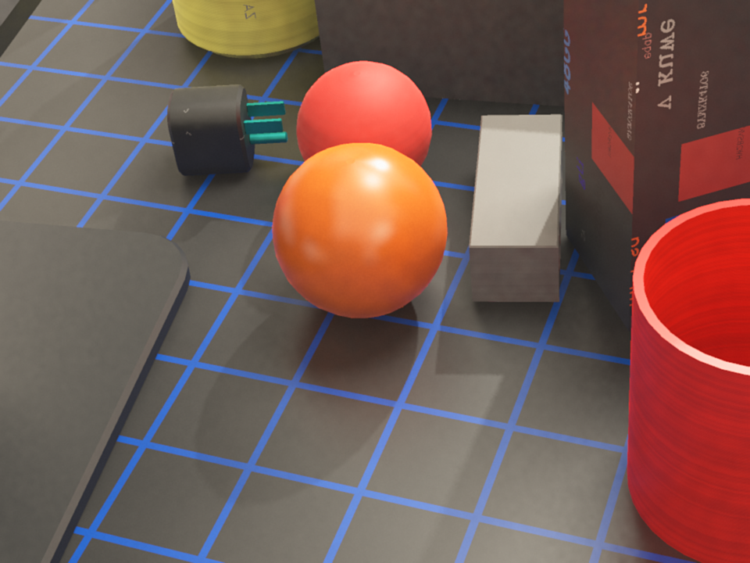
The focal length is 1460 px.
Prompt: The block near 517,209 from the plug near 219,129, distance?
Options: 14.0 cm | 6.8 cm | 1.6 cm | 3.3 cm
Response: 14.0 cm

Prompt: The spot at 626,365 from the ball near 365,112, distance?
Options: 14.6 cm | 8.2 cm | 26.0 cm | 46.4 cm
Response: 14.6 cm

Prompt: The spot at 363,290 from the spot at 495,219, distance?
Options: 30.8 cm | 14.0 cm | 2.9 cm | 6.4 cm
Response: 6.4 cm

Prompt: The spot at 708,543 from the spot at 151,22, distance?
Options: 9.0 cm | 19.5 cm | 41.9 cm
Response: 41.9 cm

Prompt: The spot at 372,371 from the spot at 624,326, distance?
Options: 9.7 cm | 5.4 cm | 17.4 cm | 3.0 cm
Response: 9.7 cm

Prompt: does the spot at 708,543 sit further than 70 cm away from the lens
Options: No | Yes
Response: No

